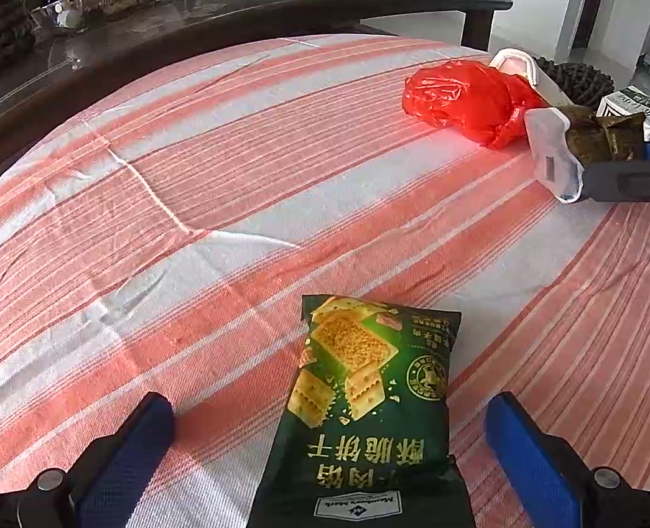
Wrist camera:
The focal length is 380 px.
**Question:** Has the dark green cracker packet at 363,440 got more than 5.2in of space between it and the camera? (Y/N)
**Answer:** N

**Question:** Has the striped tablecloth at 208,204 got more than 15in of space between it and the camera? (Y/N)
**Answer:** N

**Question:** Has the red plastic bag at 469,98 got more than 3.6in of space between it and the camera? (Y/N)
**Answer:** Y

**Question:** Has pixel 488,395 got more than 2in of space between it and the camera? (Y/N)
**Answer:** Y

